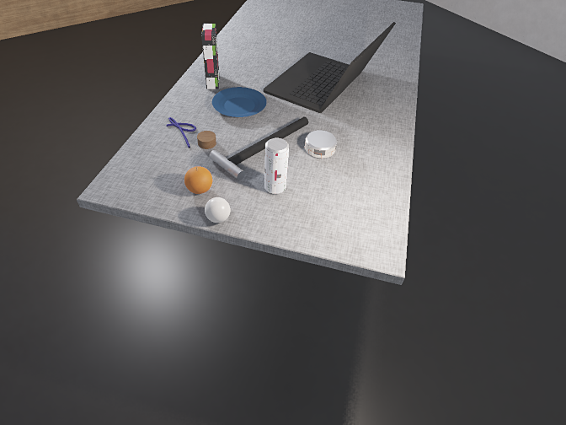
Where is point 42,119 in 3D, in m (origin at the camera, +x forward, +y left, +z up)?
(2.296, 1.356, 0.525)

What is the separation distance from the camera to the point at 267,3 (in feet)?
5.915

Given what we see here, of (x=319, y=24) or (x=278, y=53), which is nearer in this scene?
(x=278, y=53)

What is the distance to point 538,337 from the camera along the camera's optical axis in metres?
1.542

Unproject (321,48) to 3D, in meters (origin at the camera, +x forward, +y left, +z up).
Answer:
(1.537, -0.142, 0.609)

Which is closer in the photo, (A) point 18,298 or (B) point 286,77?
(B) point 286,77

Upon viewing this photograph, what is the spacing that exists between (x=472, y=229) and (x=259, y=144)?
1.246 m

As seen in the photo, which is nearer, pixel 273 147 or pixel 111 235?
pixel 273 147

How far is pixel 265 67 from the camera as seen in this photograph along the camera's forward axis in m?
1.423

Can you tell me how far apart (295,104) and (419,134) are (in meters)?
1.328

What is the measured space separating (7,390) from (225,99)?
1164mm

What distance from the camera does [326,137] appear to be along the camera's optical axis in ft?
3.632

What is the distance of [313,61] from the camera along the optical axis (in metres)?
1.438

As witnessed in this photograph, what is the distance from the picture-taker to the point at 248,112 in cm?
122.4

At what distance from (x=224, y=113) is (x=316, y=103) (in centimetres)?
28.3

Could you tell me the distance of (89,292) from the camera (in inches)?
61.76

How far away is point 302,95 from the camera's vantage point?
4.216 feet

